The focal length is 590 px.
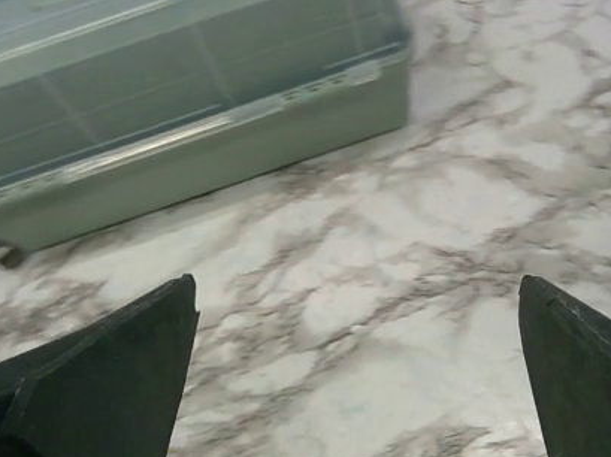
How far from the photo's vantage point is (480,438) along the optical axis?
1.360 feet

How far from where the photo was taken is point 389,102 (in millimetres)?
513

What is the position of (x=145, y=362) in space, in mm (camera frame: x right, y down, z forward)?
(-32, 27, 124)

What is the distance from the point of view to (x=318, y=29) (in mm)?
434

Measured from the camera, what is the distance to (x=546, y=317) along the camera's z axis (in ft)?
0.394

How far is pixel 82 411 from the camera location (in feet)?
0.327

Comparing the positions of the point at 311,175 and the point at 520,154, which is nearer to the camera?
the point at 520,154

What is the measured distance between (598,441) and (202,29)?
388mm

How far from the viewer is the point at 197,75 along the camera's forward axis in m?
0.447

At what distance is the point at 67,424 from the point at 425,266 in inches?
16.43

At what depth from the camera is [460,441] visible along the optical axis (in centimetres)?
41.7

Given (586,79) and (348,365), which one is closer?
(348,365)

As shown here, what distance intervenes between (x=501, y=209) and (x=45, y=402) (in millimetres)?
457

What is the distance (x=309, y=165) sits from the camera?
57.0cm

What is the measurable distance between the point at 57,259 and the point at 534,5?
1.806 feet

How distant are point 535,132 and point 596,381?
1.563 feet

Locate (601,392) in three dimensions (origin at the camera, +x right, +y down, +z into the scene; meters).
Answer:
(0.048, 0.027, 0.090)

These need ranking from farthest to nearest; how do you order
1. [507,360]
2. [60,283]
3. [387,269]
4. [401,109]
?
[60,283] → [401,109] → [387,269] → [507,360]

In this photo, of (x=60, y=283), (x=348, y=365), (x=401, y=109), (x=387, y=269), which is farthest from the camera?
(x=60, y=283)

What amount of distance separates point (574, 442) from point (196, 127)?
411 mm

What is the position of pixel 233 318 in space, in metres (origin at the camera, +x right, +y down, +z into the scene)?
(-0.060, 0.077, 0.513)

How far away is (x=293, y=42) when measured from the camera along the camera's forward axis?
43.9 centimetres

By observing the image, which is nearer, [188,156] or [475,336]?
[475,336]
